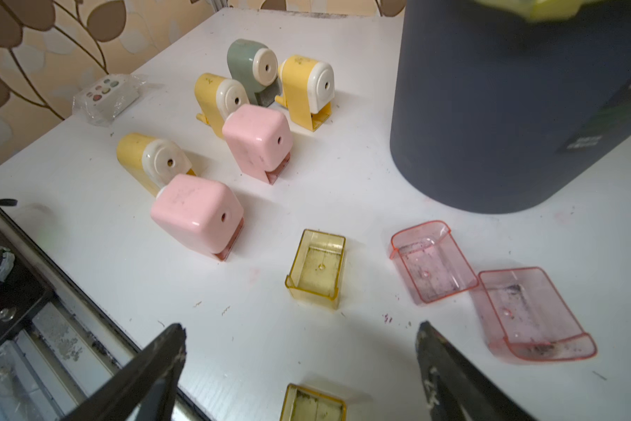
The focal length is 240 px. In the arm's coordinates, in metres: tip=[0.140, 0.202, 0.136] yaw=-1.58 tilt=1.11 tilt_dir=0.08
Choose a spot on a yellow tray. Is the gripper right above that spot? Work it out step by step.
Yellow tray: pixel (312, 404)
Where the gripper would land: (327, 369)
Offset right in the image: about -0.013 m
Offset up in the image: about -0.022 m
Image right, in the arm's axes = (cos(yaw), sin(yaw)) = (cos(-1.58), sin(-1.58)) = (-0.009, -1.000)
Image up, in the arm's axes = (-sin(yaw), cos(yaw)) = (1.000, -0.009)
Move = offset right * image right + offset up * image up = -0.013 * (-0.009, -1.000) + (-0.022) * (1.000, -0.009) = (-0.022, 0.013) m
Goal = tip + move = (0.140, 0.202) + (-0.022, 0.013) = (0.118, 0.215) m
Distance to move = sqrt((-0.022)^2 + 0.013^2) = 0.026 m
Lined up (within 0.02 m)? 0.026 >= 0.02, so no
